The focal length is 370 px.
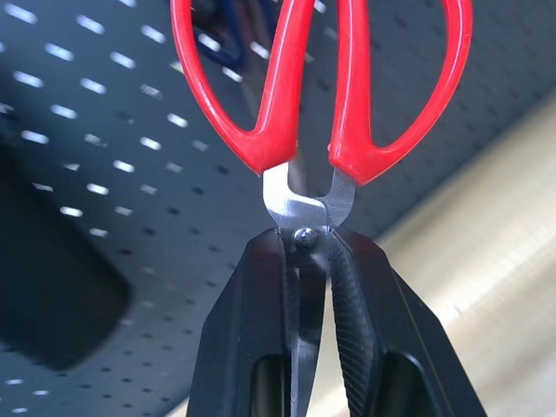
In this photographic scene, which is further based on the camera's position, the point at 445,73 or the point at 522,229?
the point at 522,229

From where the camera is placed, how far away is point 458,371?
60 millimetres

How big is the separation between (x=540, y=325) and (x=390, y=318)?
0.224 m

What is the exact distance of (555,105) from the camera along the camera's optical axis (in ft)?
1.063

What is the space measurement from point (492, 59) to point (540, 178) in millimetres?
104

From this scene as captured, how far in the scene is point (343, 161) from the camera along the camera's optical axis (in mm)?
92

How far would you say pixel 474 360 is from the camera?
9.27 inches

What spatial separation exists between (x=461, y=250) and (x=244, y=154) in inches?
9.97

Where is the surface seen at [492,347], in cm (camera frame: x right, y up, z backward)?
(13.8, -8.9, -23.4)

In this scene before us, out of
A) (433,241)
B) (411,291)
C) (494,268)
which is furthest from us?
(433,241)

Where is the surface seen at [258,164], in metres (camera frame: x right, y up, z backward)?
(-0.005, 0.011, -0.092)

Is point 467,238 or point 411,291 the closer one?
point 411,291

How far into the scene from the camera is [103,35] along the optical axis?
0.625ft

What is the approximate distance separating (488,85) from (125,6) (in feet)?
0.931

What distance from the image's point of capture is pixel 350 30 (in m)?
0.087

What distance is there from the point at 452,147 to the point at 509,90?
0.069 m

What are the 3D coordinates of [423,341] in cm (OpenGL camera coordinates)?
(2.5, -2.3, -6.4)

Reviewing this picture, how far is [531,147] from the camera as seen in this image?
0.311 metres

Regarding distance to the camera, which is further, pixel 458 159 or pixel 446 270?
pixel 458 159

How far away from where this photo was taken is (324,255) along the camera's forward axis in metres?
0.097

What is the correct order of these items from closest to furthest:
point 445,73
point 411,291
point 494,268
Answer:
point 411,291, point 445,73, point 494,268

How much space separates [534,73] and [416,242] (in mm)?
182

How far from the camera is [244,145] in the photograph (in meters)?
0.090
